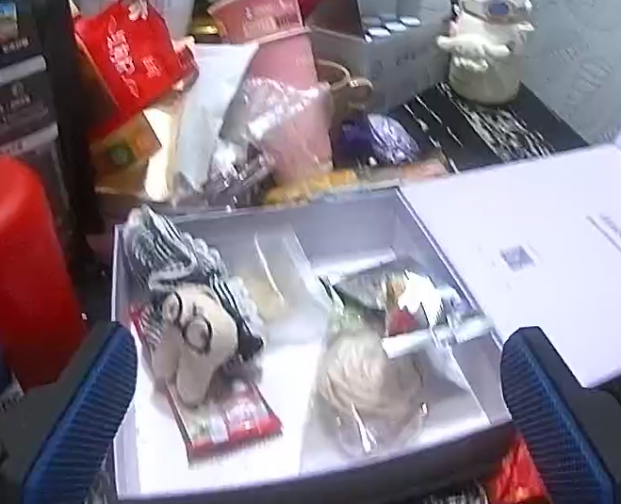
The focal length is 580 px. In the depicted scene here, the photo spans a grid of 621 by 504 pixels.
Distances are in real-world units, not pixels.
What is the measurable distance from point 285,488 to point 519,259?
8.52 inches

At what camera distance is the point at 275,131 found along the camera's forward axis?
0.418m

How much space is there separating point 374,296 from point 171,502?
0.649 feet

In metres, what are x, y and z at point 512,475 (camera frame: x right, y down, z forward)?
(0.103, 0.118, 0.272)

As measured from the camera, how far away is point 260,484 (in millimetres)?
262

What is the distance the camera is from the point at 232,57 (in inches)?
18.59

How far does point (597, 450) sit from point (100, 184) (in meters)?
0.412

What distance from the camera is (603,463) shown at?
7.3 cm

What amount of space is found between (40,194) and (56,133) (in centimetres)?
9.3

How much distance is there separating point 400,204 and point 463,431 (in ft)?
0.704

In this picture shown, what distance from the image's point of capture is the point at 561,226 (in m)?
0.398

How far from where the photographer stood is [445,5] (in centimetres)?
71.6

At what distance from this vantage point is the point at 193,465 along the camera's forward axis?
324mm

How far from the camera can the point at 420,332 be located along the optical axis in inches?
13.13

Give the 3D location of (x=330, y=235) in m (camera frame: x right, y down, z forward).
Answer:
(0.016, -0.013, 0.459)

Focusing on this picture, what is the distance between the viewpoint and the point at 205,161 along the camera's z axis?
0.458m

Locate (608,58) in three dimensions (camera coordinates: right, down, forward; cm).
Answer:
(39.4, -24.3, 65.7)

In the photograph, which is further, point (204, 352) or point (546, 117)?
point (546, 117)

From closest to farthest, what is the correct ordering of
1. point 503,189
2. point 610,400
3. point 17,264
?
point 610,400
point 17,264
point 503,189

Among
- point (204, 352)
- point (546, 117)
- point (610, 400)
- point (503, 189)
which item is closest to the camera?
point (610, 400)

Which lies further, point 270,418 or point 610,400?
point 270,418

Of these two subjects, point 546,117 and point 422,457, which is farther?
point 546,117

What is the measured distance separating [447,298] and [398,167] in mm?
189
